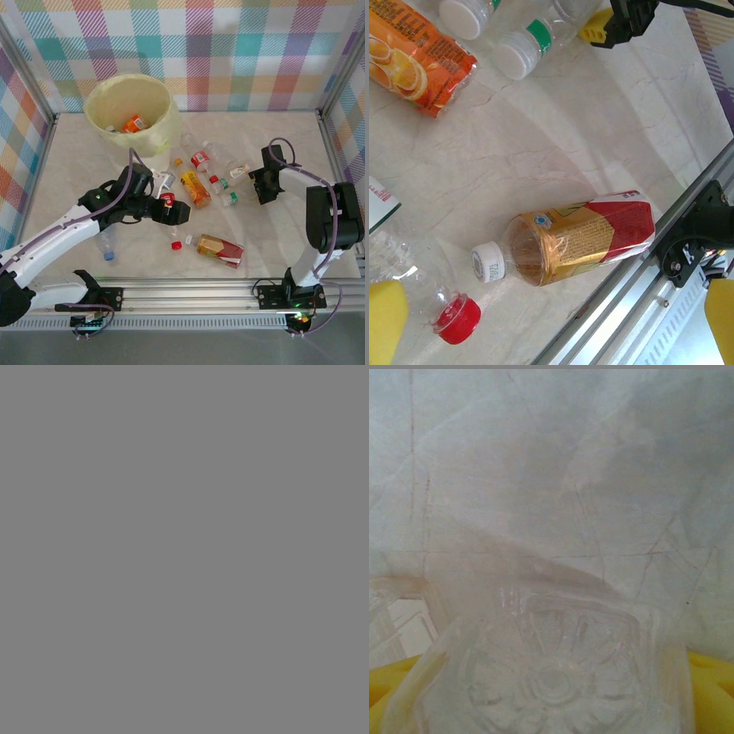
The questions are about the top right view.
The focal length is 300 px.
Left or right: where is the loose red cap at (459, 320) relative to the jaws?
=> left
Along the approach vector, what's the offset from the TCP to the loose red cap at (459, 320)? Measure in centimeters. Leave out the unit.
=> 7.9
In the image, to point at the loose red cap at (459, 320), up or down for the end effector?
=> down
